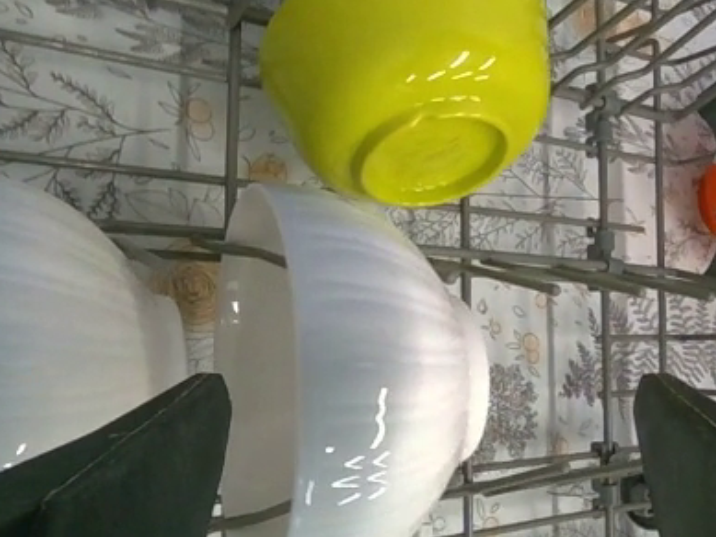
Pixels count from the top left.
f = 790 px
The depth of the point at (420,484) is 19.9 cm.
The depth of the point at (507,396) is 40.1 cm.
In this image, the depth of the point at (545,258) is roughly 39.3 cm.
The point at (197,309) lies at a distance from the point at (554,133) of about 22.6 cm.
